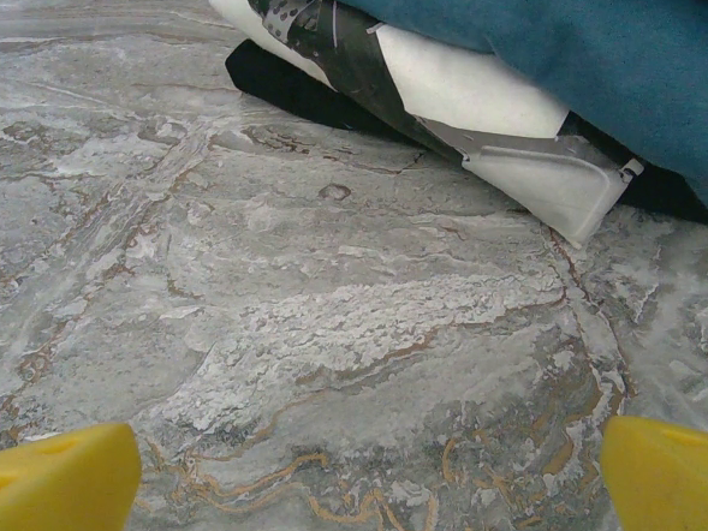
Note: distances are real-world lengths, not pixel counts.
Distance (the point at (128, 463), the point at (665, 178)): 0.203 m
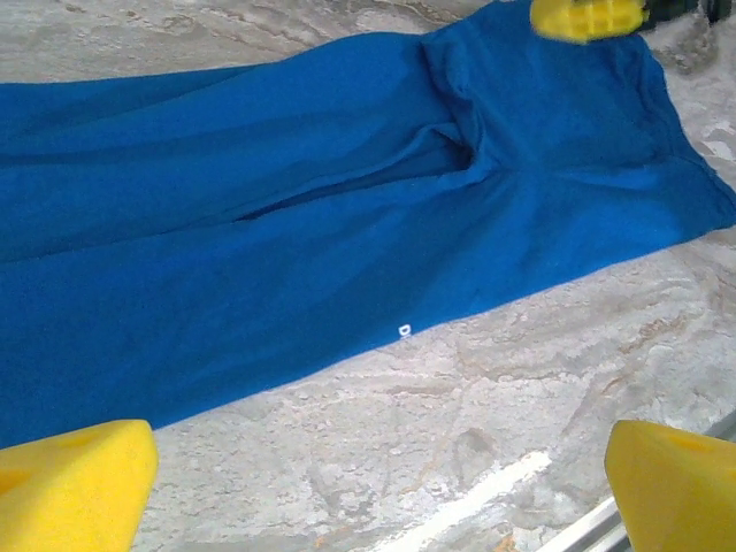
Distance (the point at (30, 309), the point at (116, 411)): 0.073 m
